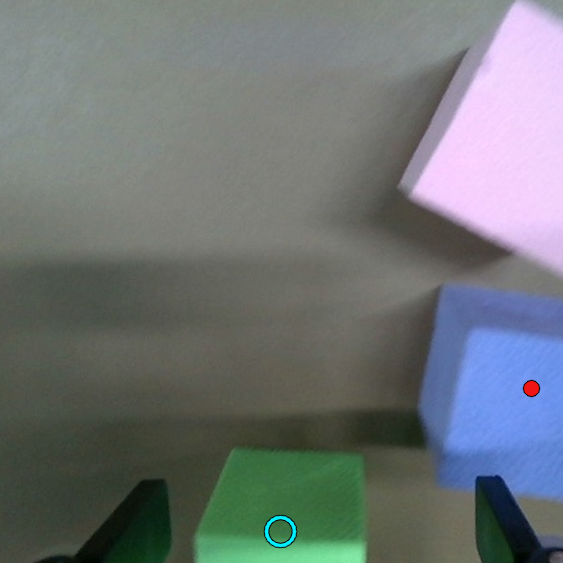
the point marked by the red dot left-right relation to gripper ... right
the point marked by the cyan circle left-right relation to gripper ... left
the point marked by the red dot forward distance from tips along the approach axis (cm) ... 0.6
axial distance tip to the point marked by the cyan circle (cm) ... 0.8
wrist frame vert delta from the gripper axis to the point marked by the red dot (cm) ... up 2.9
